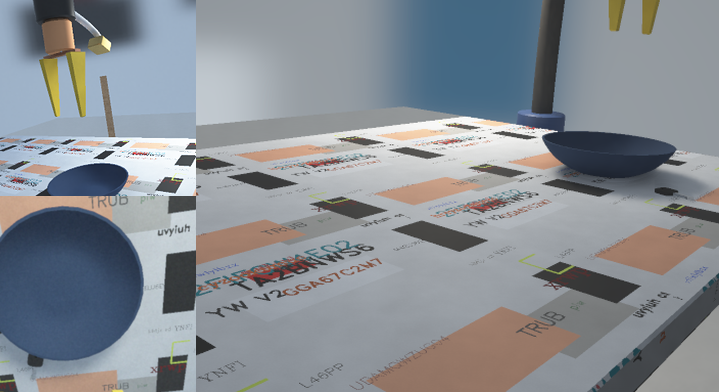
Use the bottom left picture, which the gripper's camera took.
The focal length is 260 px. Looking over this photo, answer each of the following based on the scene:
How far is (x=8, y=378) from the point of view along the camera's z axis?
1.128ft

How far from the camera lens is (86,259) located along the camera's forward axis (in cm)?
29.8

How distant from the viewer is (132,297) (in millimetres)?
294

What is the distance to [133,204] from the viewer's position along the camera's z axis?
0.953ft

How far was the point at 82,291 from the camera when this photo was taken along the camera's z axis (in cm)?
31.0
